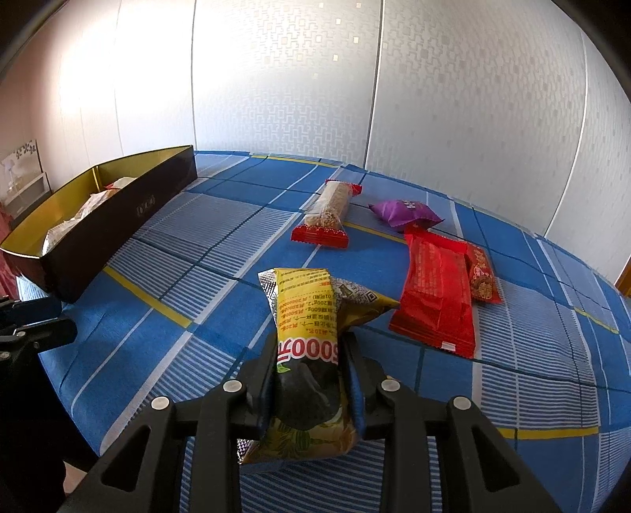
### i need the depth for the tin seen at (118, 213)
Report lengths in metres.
0.177 metres

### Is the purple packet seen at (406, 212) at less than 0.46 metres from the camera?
Yes

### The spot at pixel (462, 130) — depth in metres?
0.277 metres

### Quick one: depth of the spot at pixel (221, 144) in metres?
0.446 metres

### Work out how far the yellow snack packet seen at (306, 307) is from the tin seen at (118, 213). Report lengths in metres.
0.213 metres

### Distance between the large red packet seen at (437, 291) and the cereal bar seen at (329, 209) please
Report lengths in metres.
0.109 metres

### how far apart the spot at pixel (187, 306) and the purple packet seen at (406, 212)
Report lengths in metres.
0.192 metres

